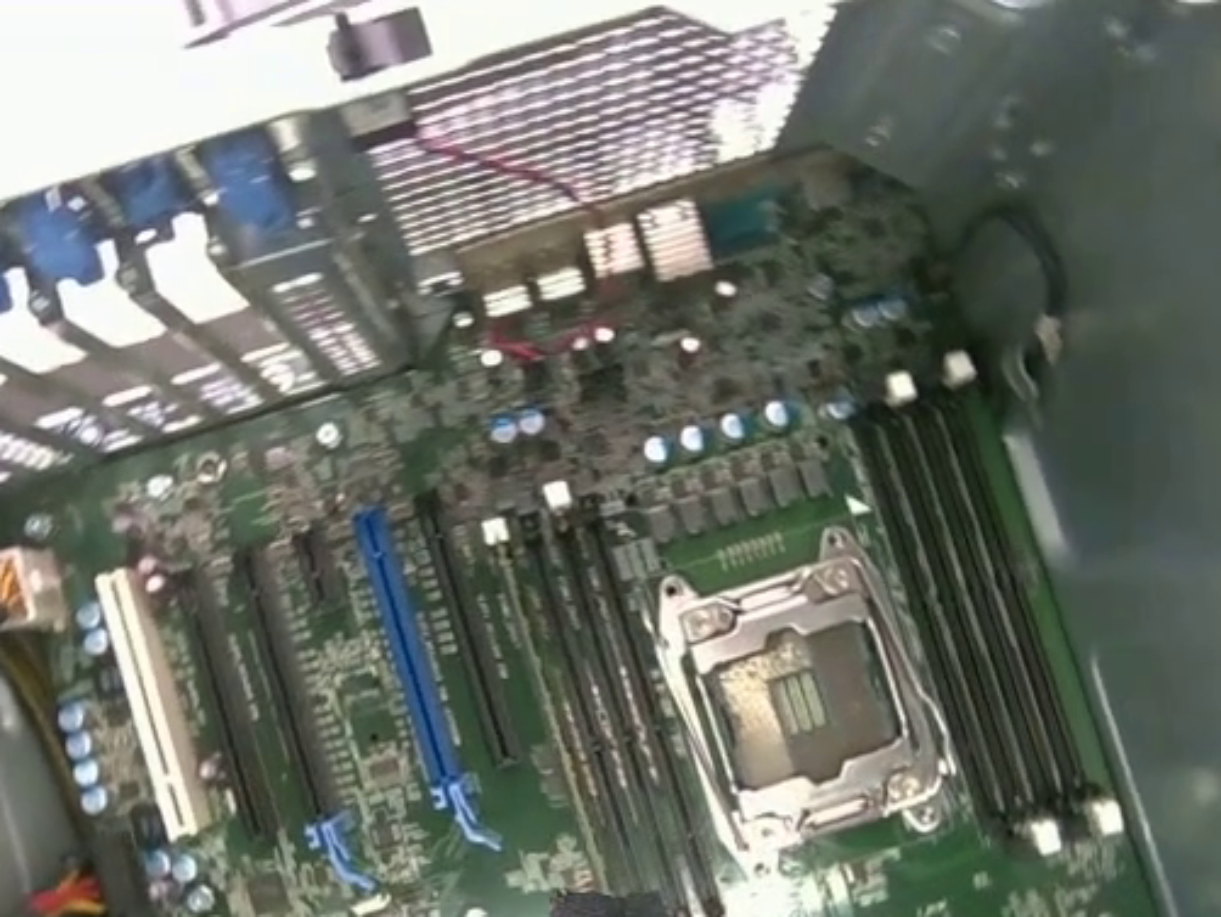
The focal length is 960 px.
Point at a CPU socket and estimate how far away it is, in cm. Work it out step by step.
Pixel: (806, 706)
Edges: (765, 582), (846, 825)
Size in pixels = √((846 − 765)² + (825 − 582)²) = 256 px
Physical size ≈ 8.1 cm
Depth = focal length × physical size / size in pixels = 960 × 8.1 / 256 = 30.4 cm
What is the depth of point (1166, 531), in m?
0.25
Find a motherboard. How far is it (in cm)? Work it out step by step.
Pixel: (645, 594)
Edges: (151, 898), (1050, 601)
Size in pixels = √((1050 − 151)² + (898 − 601)²) = 947 px
Physical size ≈ 30.4 cm
Depth = focal length × physical size / size in pixels = 960 × 30.4 / 947 = 30.8 cm
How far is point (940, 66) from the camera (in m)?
0.22
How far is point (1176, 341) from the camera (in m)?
0.22
